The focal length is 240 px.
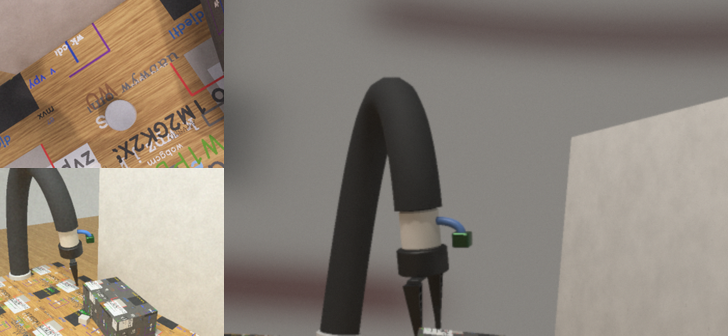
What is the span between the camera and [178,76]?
0.207 meters

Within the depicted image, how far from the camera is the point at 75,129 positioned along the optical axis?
21.8cm

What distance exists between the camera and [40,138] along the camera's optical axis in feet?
0.729

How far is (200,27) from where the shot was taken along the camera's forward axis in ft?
0.683

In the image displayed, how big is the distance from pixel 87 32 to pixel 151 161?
0.428 ft

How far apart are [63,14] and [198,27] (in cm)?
61.4

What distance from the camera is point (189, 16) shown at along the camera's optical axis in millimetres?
211

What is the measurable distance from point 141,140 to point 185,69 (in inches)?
2.85

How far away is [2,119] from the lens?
0.230 metres

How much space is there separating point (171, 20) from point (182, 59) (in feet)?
0.120

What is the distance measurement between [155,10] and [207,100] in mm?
91

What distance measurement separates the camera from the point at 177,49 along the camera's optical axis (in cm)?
21.0

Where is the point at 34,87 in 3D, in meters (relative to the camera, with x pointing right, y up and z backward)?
(-0.075, -0.004, -0.228)

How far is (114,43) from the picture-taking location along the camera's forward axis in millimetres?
219

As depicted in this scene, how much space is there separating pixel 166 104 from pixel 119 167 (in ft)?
0.227

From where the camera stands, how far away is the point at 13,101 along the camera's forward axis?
23.0 cm

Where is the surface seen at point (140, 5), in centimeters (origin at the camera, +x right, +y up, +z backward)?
(2.6, 7.2, -21.9)

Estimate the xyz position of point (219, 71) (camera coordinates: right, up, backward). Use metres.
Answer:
(0.090, 0.010, -0.203)
